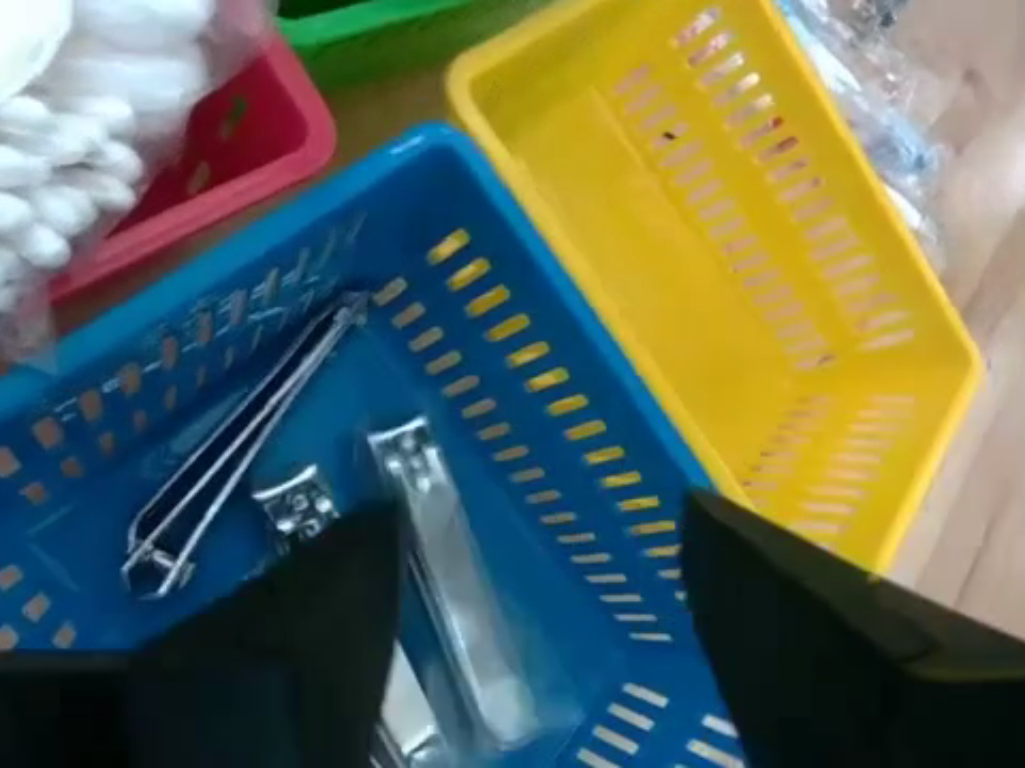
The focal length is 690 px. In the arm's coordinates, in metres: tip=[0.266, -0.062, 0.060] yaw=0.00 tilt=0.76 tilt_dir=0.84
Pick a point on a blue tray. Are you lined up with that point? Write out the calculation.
Blue tray: pixel (41, 446)
Spot straight below the gripper: (373, 515)
Offset right in the picture ≈ -0.068 m
Offset up in the picture ≈ 0.009 m
Picture right, in the arm's axes = (cos(yaw), sin(yaw)) = (cos(0.00), sin(0.00)) = (1.000, 0.000)
Picture up, in the arm's axes = (-sin(yaw), cos(yaw)) = (0.000, 1.000)
Move = offset right × picture right + offset up × picture up = -0.068 × (1.000, 0.000) + 0.009 × (0.000, 1.000) = (-0.068, 0.009) m
New position = tip + move = (0.266, -0.062) + (-0.068, 0.009) = (0.198, -0.053) m
Distance to move = √((-0.068)² + 0.009²) = 0.069 m
Lined up (within 0.02 m)? 0.069 ≥ 0.02, so no
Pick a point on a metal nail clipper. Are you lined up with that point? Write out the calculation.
Metal nail clipper: pixel (436, 566)
Spot straight below the gripper: (373, 515)
Offset right in the picture ≈ 0.014 m
Offset up in the picture ≈ -0.012 m
Picture right, in the arm's axes = (cos(yaw), sin(yaw)) = (cos(0.00), sin(0.00)) = (1.000, 0.000)
Picture up, in the arm's axes = (-sin(yaw), cos(yaw)) = (0.000, 1.000)
Move = offset right × picture right + offset up × picture up = 0.014 × (1.000, 0.000) + (-0.012) × (0.000, 1.000) = (0.014, -0.012) m
New position = tip + move = (0.266, -0.062) + (0.014, -0.012) = (0.280, -0.074) m
Distance to move = √(0.014² + (-0.012)²) = 0.018 m
Lined up (within 0.02 m)? 0.018 < 0.02, so yes
